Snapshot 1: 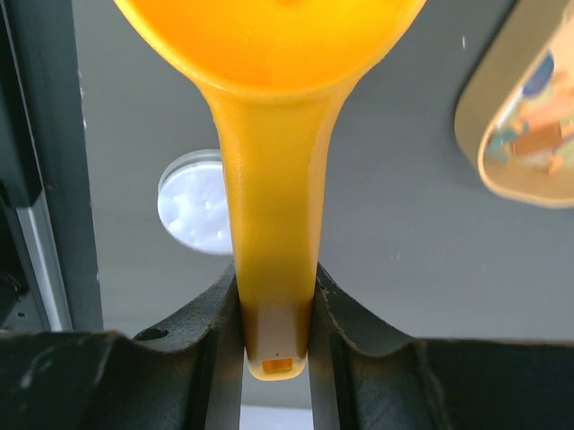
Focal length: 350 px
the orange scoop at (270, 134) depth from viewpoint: 75 mm
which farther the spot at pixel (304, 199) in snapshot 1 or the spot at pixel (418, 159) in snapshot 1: The spot at pixel (418, 159) in snapshot 1
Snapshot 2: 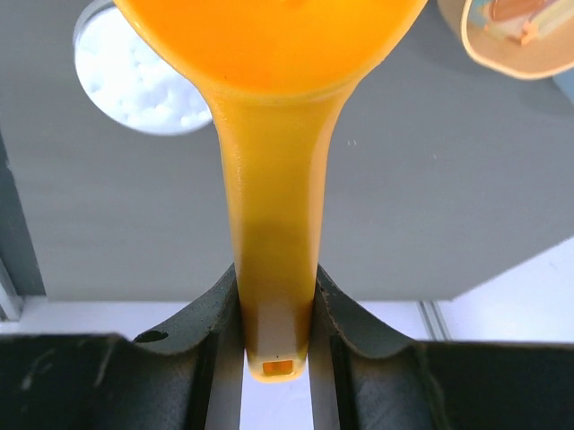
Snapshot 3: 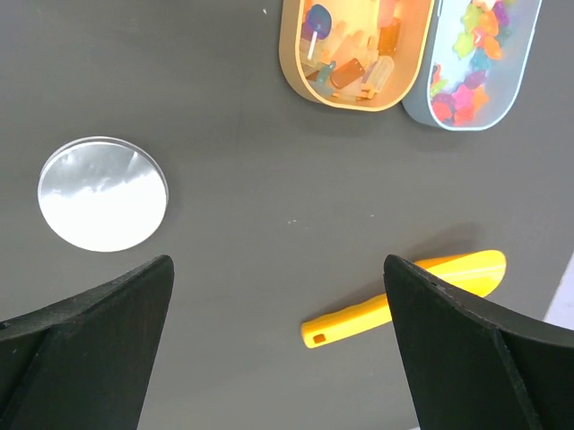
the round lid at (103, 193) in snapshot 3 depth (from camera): 246 mm
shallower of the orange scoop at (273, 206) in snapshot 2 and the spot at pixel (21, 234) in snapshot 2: The orange scoop at (273, 206) in snapshot 2
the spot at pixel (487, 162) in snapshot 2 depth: 335 mm
